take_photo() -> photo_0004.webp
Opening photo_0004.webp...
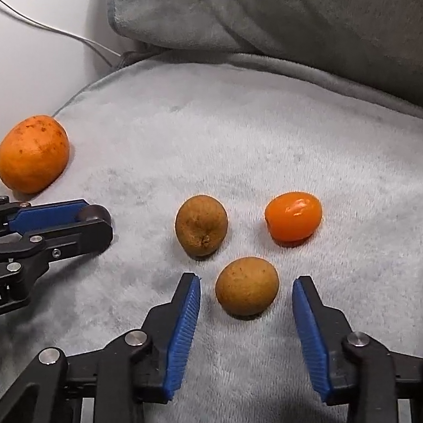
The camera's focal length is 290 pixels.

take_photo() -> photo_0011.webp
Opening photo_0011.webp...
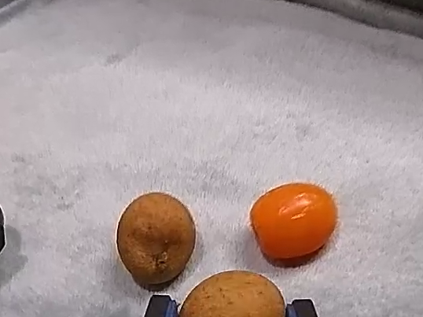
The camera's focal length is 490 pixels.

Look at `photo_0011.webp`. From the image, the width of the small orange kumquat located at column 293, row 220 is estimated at 2.8 cm.
